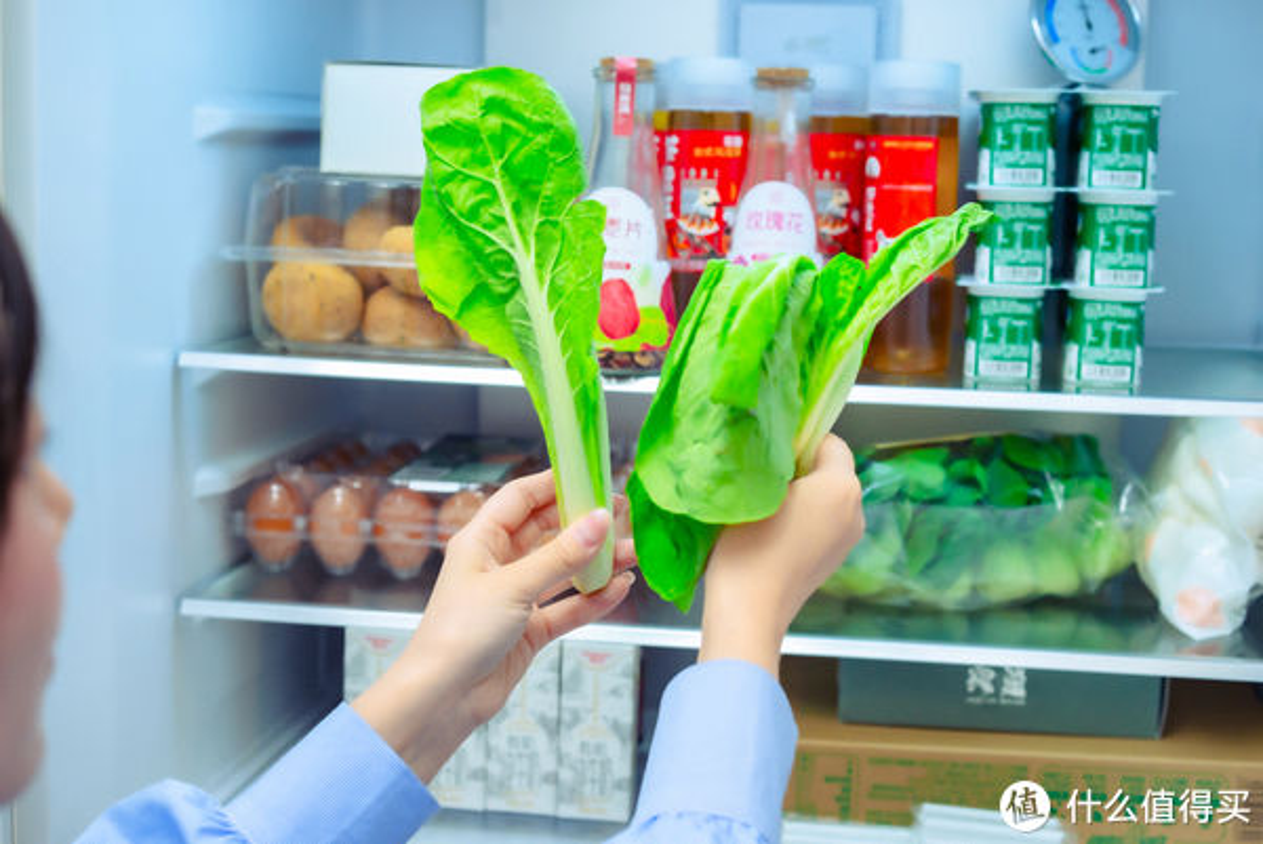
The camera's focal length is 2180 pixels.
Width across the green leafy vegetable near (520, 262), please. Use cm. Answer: 8.2 cm
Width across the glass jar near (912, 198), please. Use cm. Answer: 5.7 cm
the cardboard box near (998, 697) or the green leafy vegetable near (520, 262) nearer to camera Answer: the green leafy vegetable
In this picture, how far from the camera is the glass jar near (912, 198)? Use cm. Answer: 137.4 cm
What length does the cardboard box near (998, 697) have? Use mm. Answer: 213 mm
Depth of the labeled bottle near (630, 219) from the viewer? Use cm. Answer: 134.7 cm
